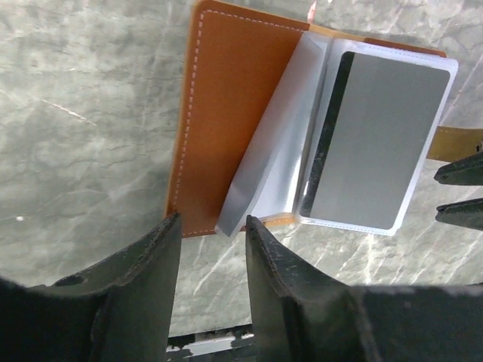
Horizontally, the brown card holder at (244, 39) is offset from the gripper to the right.
The picture puts the brown card holder at (244, 39) at a depth of 14.3 cm.
